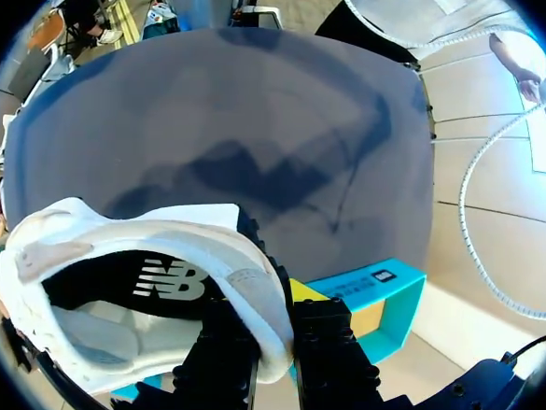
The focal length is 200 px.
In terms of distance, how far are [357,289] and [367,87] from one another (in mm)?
519

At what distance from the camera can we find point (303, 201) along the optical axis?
41.9 centimetres

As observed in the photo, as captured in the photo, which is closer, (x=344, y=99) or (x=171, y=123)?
(x=171, y=123)

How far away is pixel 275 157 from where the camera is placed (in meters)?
0.394

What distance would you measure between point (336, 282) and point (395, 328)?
13.24 inches

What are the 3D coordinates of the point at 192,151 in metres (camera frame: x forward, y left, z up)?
(0.355, 0.157, 0.104)

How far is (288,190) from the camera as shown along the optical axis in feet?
1.341

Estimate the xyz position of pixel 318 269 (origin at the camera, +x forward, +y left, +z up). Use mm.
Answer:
(450, -110, -155)

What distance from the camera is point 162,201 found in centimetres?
35.2

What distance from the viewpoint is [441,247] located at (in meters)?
1.186

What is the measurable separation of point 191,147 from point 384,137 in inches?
18.74

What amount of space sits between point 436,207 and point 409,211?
1.374 meters

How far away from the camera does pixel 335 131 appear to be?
41.8 centimetres

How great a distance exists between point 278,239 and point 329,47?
51.6 centimetres

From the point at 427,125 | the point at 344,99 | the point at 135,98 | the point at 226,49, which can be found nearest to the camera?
the point at 135,98

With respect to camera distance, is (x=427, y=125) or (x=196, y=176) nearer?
(x=196, y=176)

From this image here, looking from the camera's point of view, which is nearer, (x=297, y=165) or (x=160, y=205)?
(x=160, y=205)

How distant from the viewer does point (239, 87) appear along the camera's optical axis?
357 millimetres

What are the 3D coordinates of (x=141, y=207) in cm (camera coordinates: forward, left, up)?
(34.1, 27.0, -0.6)

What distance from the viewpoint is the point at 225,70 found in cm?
34.4

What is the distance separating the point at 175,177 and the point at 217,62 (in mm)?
268

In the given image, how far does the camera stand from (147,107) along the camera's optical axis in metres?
0.317

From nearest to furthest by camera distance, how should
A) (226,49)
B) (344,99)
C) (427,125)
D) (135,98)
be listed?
(135,98) → (226,49) → (344,99) → (427,125)
